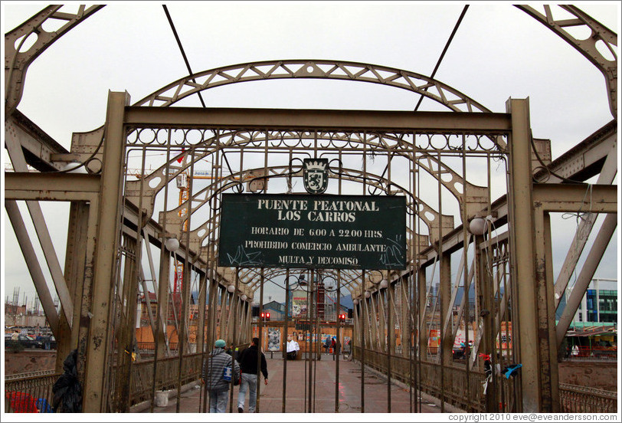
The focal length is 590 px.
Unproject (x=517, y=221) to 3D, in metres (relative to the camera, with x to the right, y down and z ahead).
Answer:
(3.01, 0.15, 8.62)

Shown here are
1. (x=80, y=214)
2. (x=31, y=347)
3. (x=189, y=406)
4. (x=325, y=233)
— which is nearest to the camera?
(x=325, y=233)

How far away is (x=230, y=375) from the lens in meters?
10.1

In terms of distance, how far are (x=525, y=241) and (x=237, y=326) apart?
30245 mm

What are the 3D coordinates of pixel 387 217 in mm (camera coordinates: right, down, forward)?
(1117, 83, 8578)

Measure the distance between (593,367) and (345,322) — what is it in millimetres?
28838

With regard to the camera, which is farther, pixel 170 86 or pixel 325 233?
pixel 170 86

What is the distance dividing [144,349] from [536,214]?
31.8 meters

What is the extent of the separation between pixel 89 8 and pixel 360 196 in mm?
5550

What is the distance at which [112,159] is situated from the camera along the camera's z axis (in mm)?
8828

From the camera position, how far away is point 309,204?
859cm

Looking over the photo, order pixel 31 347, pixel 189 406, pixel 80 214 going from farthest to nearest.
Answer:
pixel 31 347 → pixel 189 406 → pixel 80 214

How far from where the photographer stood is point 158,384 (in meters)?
15.0

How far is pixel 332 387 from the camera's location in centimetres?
1980

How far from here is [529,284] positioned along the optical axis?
8.42 metres

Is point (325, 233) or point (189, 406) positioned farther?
point (189, 406)

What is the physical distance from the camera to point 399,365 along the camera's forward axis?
21.3 m

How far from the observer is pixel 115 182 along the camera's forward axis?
8.75 meters

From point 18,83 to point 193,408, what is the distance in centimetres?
794

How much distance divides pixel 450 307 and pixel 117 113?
1067 centimetres

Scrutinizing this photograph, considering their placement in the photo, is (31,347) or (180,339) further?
(31,347)

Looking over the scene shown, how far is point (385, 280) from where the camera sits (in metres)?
28.4

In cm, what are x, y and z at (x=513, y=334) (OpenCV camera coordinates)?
(292, 177, 852)
